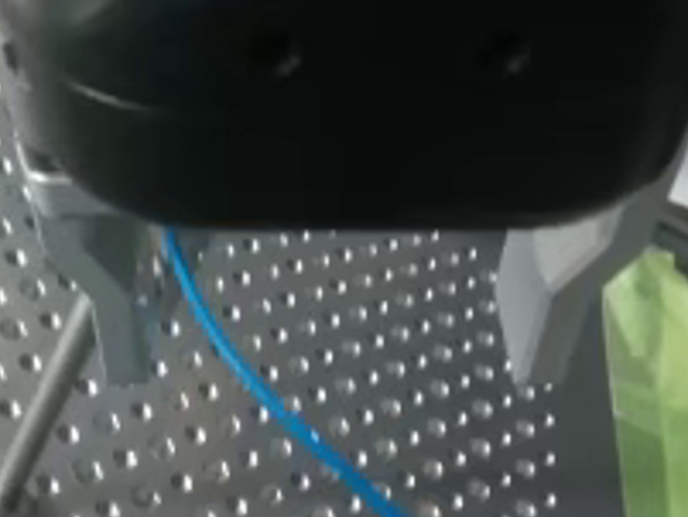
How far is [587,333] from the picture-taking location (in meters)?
0.48

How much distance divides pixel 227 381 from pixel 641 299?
0.783 feet

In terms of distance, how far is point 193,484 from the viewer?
1.093 ft

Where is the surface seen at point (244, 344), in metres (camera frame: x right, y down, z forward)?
(-0.037, 0.032, 0.385)

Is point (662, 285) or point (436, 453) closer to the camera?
point (436, 453)

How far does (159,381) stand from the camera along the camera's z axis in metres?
0.35

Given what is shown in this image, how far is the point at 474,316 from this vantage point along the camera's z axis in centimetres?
45.7

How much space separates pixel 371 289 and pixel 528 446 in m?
0.09

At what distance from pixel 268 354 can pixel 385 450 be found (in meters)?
0.06

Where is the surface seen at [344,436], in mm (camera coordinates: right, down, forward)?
(0, 65, 377)

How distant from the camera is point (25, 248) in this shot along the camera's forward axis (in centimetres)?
36.4

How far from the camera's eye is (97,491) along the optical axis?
12.38 inches

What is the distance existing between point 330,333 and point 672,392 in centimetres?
17.5

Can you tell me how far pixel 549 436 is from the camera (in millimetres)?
429

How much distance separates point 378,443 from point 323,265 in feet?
0.28

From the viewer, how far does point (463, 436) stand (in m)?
0.41

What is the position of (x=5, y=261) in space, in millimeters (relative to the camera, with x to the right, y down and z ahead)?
(-118, 1, 354)

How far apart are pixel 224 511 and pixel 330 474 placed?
1.82 inches

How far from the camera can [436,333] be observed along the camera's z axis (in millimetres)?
437
